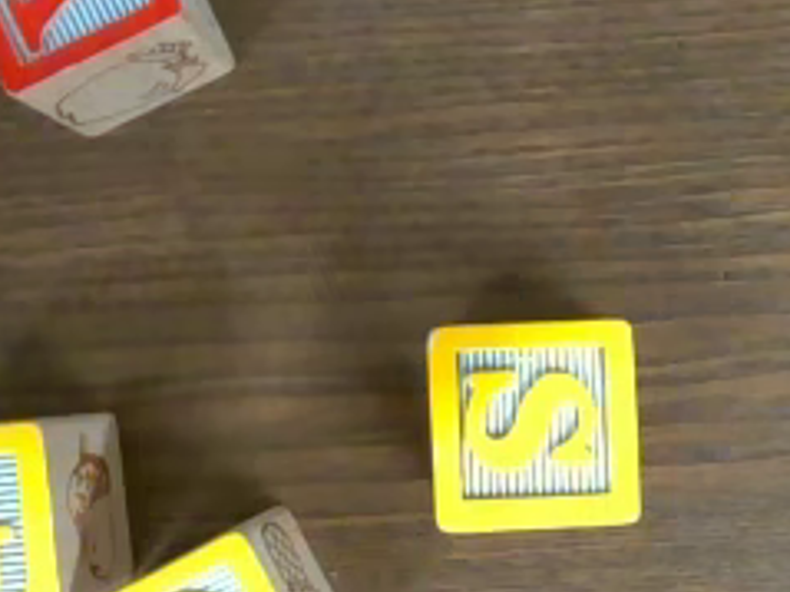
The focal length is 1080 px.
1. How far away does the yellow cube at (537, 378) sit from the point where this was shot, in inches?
Around 6.3 inches.
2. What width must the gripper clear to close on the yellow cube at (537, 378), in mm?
Around 30 millimetres across.
